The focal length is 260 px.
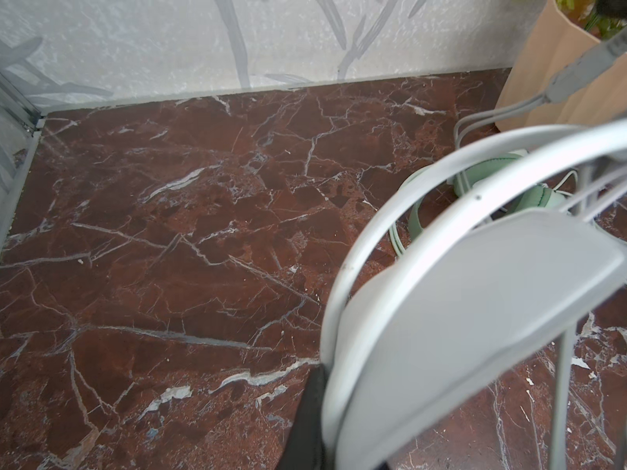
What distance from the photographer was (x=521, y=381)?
0.993 ft

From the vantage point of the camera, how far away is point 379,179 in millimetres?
438

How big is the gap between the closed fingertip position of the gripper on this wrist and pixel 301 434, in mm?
27

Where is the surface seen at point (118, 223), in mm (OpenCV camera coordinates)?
(-277, -15, 402)

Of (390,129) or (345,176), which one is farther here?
(390,129)

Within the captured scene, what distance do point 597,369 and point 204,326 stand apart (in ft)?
1.634

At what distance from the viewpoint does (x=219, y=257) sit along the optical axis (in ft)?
1.240

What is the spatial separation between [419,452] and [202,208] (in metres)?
0.403

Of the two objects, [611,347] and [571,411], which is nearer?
[571,411]

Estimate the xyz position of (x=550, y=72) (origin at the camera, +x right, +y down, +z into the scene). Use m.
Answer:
(0.351, -0.226, 0.361)

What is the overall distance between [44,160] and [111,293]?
0.265 metres

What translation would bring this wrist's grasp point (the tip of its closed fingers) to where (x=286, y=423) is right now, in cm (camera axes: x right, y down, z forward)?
(-3.5, 14.1, 19.8)

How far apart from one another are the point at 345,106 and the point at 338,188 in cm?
18.9

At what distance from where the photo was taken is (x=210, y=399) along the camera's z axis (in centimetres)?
30.4

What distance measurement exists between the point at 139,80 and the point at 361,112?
41.9cm

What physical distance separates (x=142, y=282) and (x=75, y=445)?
16.2cm

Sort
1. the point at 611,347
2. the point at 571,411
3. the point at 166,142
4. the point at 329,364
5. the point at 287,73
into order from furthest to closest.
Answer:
the point at 287,73
the point at 166,142
the point at 611,347
the point at 571,411
the point at 329,364

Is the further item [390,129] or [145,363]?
[390,129]

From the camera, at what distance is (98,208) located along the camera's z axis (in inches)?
16.29

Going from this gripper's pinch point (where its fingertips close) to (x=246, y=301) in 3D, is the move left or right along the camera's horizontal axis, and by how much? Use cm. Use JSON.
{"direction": "left", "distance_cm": 9.2}

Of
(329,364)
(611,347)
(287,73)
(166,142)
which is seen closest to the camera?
(329,364)

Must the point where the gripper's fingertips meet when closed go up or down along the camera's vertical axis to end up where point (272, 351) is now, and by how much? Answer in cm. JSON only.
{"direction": "down", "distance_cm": 8.1}

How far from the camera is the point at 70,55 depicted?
0.470 meters

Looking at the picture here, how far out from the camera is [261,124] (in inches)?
19.38

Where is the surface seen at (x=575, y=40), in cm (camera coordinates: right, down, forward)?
(34.8, -24.1, 32.0)

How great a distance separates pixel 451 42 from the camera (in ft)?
1.818

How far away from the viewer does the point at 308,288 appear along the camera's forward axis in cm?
35.7
